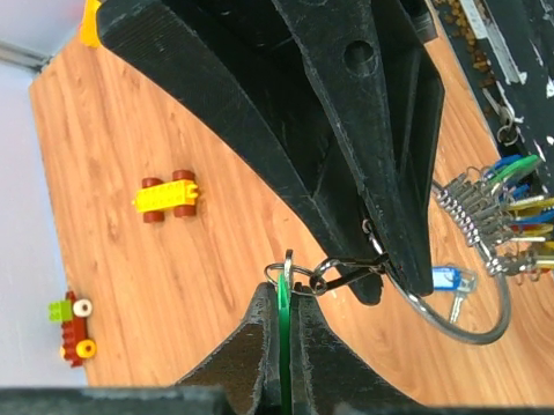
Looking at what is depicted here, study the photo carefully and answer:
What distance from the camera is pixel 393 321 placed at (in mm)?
499

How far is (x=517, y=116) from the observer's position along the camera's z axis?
1.465 ft

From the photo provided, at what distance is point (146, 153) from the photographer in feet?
2.462

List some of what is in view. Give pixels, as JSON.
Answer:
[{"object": "green-tagged key", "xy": [282, 379]}, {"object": "keyring", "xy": [474, 341]}]

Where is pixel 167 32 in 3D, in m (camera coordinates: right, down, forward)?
(-0.027, -0.043, 0.128)

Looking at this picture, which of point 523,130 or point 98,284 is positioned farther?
point 98,284

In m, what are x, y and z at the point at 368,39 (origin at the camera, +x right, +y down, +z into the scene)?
(0.022, -0.041, 0.124)

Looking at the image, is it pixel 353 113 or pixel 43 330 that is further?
pixel 43 330

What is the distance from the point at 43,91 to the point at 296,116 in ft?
3.008

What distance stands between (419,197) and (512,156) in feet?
0.985

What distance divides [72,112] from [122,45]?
2.693 ft

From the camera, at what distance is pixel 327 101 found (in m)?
0.133

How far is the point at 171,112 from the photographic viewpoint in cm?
72.3

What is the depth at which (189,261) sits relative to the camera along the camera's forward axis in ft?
2.234

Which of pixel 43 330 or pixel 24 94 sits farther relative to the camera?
pixel 24 94

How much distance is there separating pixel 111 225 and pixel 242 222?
0.268m

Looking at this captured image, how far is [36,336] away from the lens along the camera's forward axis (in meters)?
0.789

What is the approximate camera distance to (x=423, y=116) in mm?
176
